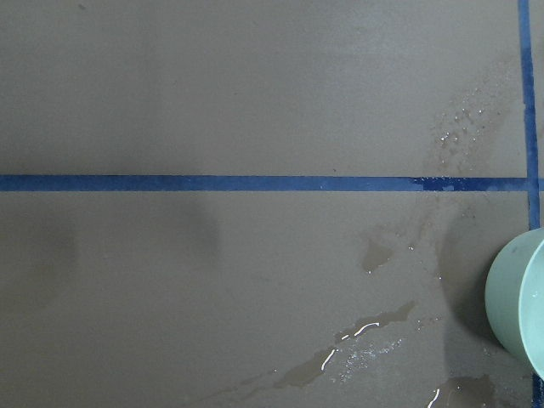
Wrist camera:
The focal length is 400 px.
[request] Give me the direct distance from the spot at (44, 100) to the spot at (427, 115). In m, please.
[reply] The estimated distance from the spot at (427, 115) to the spot at (44, 100) is 0.25m.
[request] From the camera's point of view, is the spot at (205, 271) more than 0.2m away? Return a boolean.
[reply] true
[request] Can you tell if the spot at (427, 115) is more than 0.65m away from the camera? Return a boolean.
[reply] false
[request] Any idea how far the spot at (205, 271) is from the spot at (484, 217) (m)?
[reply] The segment joining the spot at (205, 271) and the spot at (484, 217) has a length of 0.20m.
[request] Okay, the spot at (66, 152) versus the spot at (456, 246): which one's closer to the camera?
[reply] Of the spot at (66, 152) and the spot at (456, 246), the camera is closer to the spot at (66, 152).
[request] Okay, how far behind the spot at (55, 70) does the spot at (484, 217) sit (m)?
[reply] How much farther the spot at (484, 217) is than the spot at (55, 70) from the camera: 0.05m.
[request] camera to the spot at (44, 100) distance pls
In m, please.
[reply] As far as I can tell, the spot at (44, 100) is 0.24m from the camera.
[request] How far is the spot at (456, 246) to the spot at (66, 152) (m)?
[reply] The distance from the spot at (456, 246) to the spot at (66, 152) is 0.27m.
